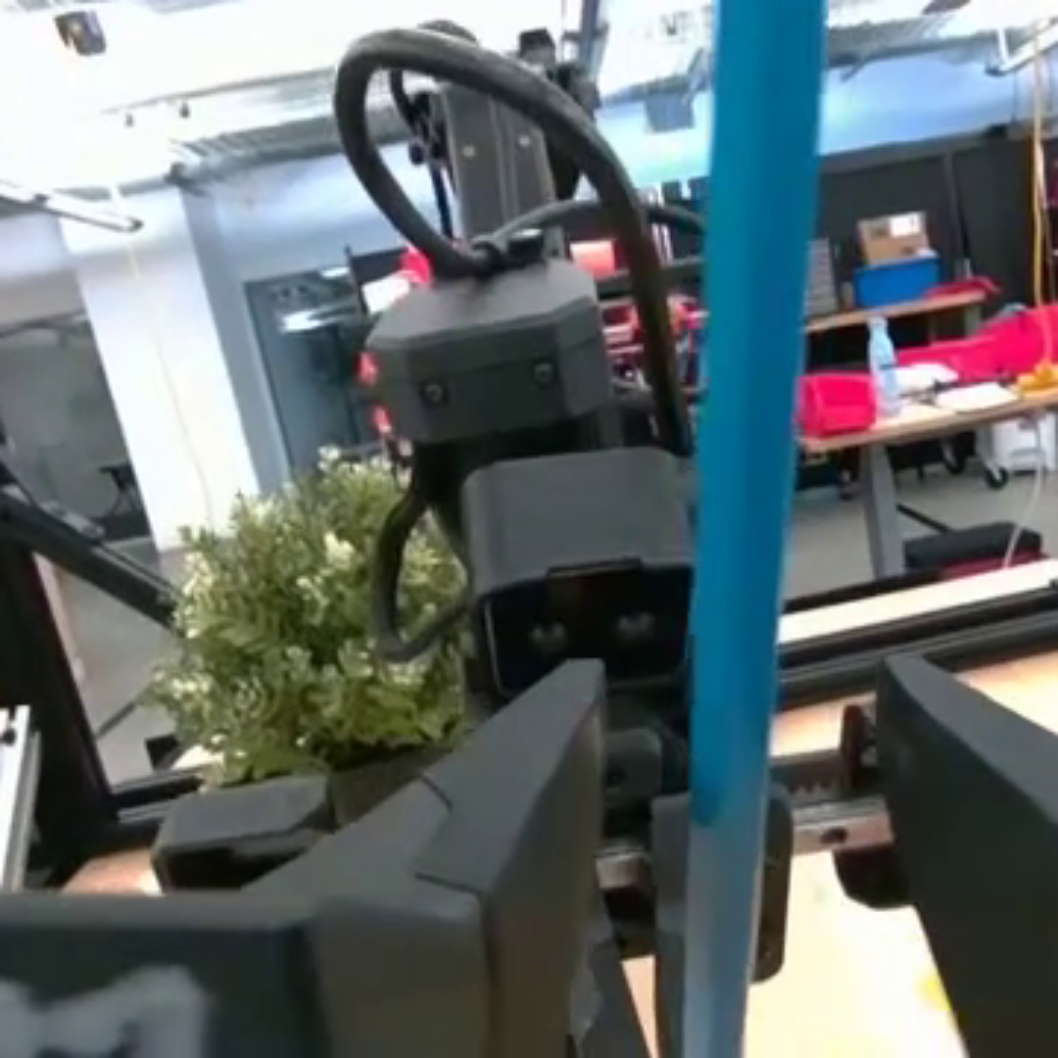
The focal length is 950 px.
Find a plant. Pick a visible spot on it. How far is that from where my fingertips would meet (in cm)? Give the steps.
Where the fingertips would meet: at (737, 694), depth ≈ 10.9 cm
Plant: at (277, 692), depth ≈ 43.4 cm
Forward = object depth - fingertip depth = 43.4 - 10.9 = 32.5 cm
Right of the fingertips ≈ -18.0 cm
Down from the fingertips ≈ 5.5 cm
Total distance = √(forward² + right² + down²) = √(32.5² + (-18.0)² + 5.5²) = 37.6 cm
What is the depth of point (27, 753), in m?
0.561
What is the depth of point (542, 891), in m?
0.073
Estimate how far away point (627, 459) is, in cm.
21.0
